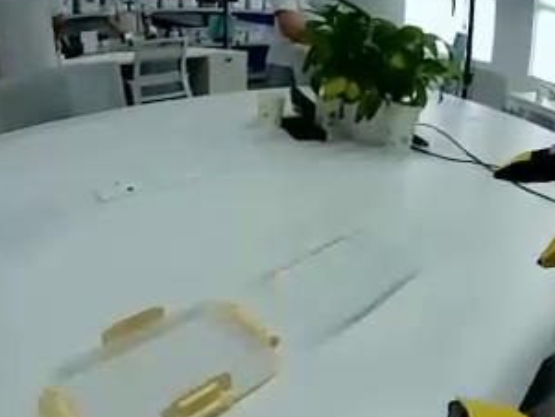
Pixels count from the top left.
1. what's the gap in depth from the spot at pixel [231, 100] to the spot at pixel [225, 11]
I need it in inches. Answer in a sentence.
I'd say 122.9 inches.
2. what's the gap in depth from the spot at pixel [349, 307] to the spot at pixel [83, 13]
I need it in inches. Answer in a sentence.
I'd say 163.3 inches.
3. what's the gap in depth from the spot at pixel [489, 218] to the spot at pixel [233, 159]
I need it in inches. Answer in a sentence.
I'd say 5.5 inches.
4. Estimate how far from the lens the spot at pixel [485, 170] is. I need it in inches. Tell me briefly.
Roughly 32.9 inches from the viewpoint.
